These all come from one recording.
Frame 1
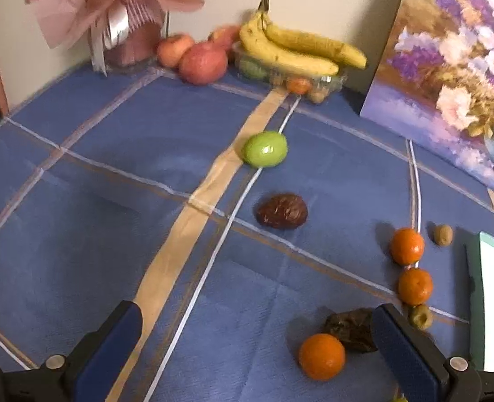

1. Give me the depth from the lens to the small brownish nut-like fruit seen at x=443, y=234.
Approx. 26 centimetres.
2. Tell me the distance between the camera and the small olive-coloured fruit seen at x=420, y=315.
Approx. 20 centimetres.
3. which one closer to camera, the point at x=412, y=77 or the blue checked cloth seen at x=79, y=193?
The blue checked cloth seen at x=79, y=193.
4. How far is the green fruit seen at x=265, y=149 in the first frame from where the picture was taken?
Approx. 28 centimetres.
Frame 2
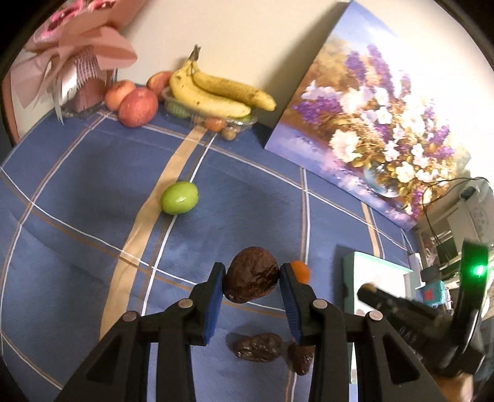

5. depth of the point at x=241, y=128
Approx. 33 centimetres.
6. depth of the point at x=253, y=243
Approx. 26 centimetres.
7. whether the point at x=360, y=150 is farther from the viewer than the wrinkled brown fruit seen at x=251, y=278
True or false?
True.
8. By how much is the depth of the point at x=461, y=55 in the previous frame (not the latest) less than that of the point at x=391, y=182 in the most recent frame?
10 centimetres.
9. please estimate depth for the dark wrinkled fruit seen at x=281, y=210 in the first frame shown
Approx. 24 centimetres.
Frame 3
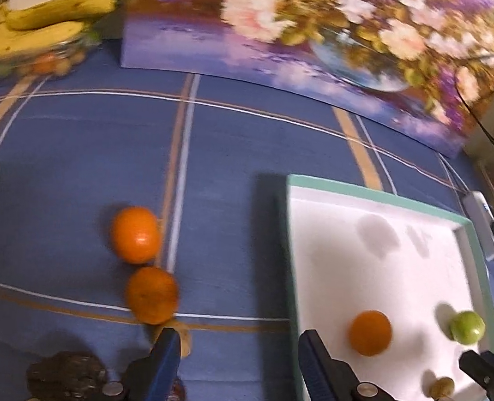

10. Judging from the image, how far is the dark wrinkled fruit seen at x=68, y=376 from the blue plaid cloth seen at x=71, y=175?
Approx. 16 centimetres.
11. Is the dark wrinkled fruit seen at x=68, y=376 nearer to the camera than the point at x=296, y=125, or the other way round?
The dark wrinkled fruit seen at x=68, y=376.
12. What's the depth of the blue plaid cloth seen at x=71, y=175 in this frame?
Approx. 21 centimetres.
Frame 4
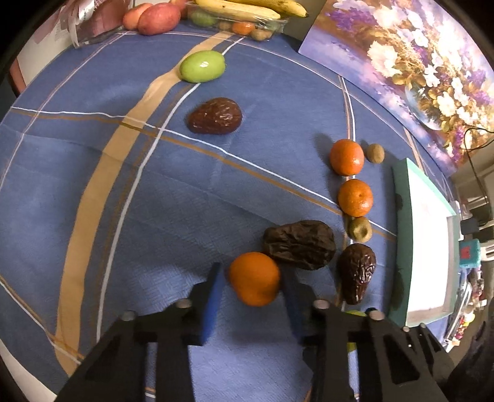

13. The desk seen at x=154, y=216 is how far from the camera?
Approx. 12 centimetres.
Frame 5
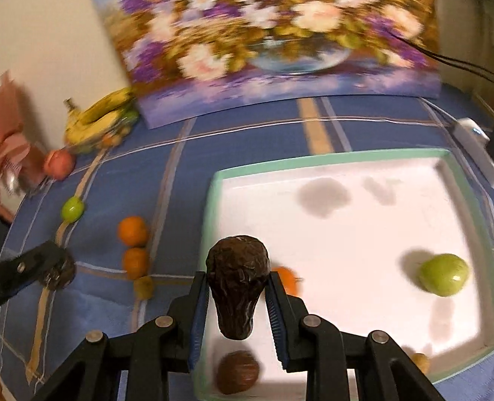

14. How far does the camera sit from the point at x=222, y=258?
Approx. 11 centimetres.
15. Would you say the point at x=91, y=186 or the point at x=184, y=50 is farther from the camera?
The point at x=91, y=186.
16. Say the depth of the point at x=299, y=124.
Approx. 32 centimetres.
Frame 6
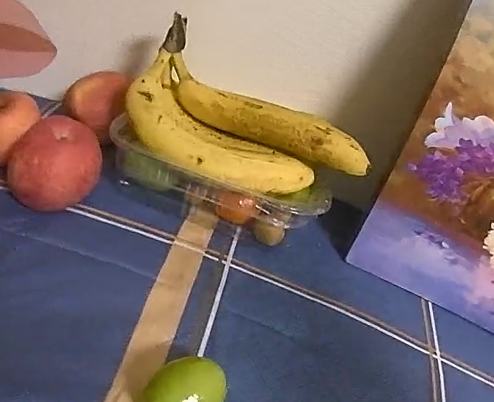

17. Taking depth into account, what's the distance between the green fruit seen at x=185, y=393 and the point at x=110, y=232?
Approx. 16 centimetres.
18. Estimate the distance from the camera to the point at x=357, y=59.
Approx. 41 centimetres.
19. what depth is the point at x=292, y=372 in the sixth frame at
Approx. 29 centimetres.
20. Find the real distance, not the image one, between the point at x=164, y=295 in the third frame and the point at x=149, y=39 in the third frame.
Approx. 31 centimetres.
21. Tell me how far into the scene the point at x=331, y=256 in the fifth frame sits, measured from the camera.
Approx. 20 centimetres.
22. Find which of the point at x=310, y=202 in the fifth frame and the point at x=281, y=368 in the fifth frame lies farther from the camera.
The point at x=310, y=202 in the fifth frame.
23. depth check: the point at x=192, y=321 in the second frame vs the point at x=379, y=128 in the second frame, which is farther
The point at x=379, y=128 in the second frame.
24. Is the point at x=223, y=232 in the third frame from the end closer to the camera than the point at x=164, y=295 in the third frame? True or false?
True.
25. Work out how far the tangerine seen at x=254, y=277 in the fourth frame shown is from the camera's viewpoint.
Approx. 11 centimetres.
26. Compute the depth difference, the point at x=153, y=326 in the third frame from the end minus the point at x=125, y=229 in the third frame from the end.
Approx. -5 centimetres.
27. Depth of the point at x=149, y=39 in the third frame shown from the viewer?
Approx. 30 centimetres.
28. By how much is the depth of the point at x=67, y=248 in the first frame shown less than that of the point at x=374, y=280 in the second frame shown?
11 centimetres.
